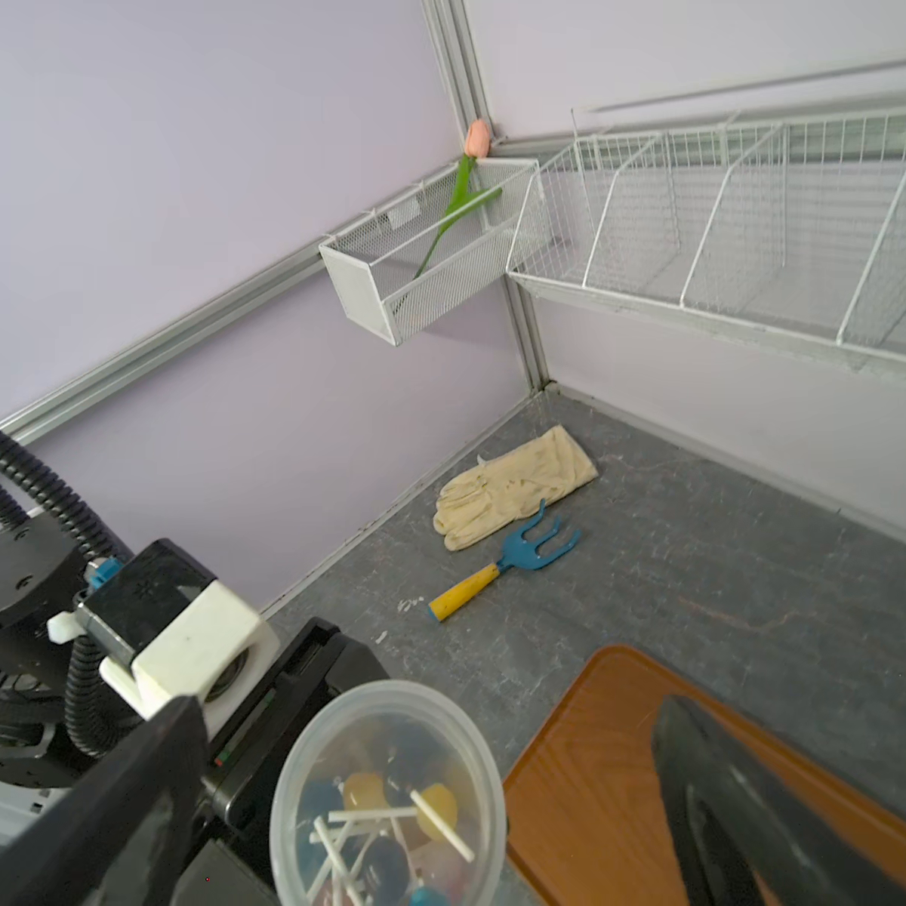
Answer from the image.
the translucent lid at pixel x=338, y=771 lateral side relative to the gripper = Left.
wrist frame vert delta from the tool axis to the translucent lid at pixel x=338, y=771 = Down by 1.6 inches.
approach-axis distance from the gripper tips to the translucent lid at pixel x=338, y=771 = 0.7 inches.
